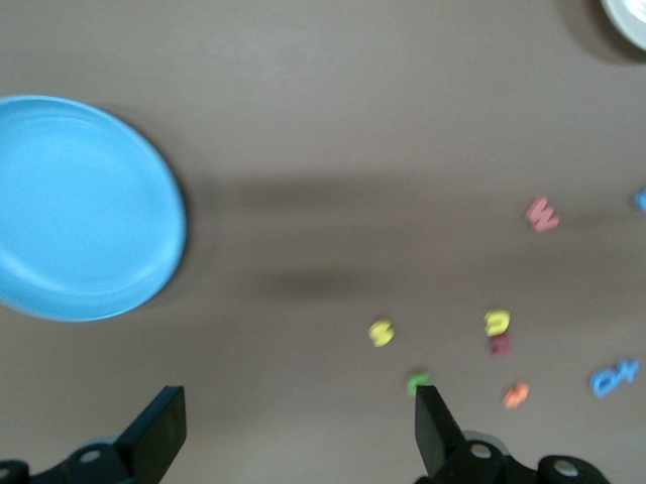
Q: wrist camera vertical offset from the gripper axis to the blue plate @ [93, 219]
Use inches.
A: 2.8 up
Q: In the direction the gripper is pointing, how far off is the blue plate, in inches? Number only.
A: 7.8
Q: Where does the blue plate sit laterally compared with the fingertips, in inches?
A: 8.0 left
